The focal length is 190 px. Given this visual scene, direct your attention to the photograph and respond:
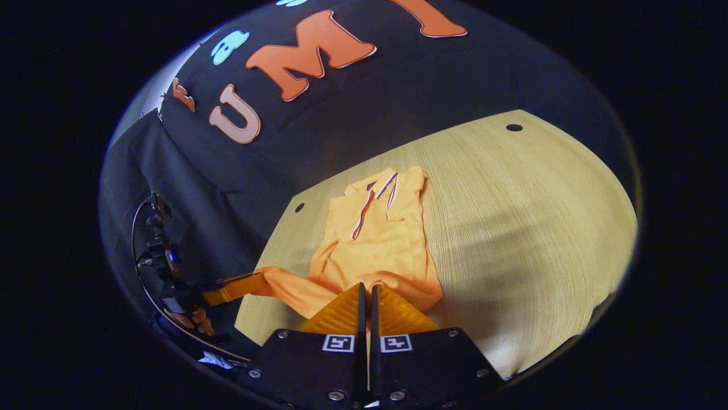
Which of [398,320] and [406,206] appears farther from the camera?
[406,206]

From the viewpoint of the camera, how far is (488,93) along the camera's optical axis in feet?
1.176

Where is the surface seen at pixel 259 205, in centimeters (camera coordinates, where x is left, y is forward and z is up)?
(55.4, 83.5, 2.4)

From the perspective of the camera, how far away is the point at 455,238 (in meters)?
0.256

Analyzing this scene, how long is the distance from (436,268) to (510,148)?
358 mm

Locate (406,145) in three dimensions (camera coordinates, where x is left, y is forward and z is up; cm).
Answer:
(-14.2, 59.1, 25.5)

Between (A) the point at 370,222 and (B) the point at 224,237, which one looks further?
(B) the point at 224,237

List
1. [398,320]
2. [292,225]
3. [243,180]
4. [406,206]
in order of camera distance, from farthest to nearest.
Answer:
[243,180]
[292,225]
[406,206]
[398,320]

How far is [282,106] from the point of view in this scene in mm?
480

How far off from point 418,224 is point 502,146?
31.3 cm

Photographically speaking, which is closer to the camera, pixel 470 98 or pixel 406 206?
pixel 406 206

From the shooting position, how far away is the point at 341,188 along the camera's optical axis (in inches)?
24.17

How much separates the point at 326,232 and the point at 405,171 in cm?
27.5

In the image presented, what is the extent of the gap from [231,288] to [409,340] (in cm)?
25.6

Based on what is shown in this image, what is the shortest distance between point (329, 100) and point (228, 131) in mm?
493

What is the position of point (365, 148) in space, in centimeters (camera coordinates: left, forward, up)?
(0.1, 63.0, 25.1)

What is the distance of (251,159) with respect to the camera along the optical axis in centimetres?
69.6

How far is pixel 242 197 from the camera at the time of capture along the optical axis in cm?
78.6

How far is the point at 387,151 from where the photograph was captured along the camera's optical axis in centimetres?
63.0

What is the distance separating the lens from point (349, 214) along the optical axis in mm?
435

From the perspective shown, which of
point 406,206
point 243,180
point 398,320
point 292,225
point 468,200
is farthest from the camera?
point 243,180

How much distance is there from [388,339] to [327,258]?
0.311m

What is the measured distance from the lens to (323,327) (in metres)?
0.078
